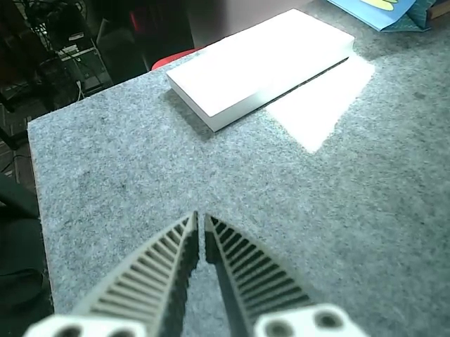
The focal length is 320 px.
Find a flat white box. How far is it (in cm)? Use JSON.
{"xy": [260, 63], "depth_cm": 34.5}
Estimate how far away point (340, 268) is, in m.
0.218
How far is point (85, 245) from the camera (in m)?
0.262
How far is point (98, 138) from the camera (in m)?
0.343
